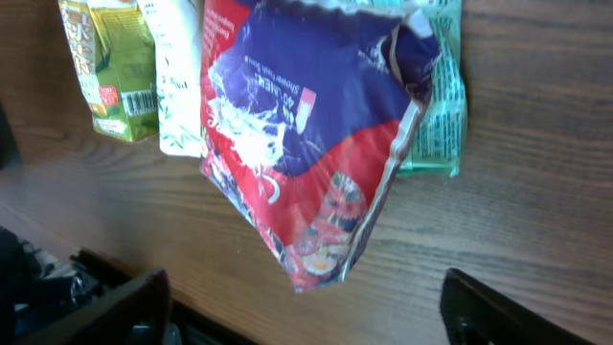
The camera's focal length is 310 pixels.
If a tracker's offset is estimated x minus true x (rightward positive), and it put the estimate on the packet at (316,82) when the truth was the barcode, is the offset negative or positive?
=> positive
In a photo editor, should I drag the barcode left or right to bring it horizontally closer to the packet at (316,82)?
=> right
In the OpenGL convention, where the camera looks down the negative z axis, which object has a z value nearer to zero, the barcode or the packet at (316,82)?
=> the packet
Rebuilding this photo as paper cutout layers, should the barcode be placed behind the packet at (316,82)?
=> yes
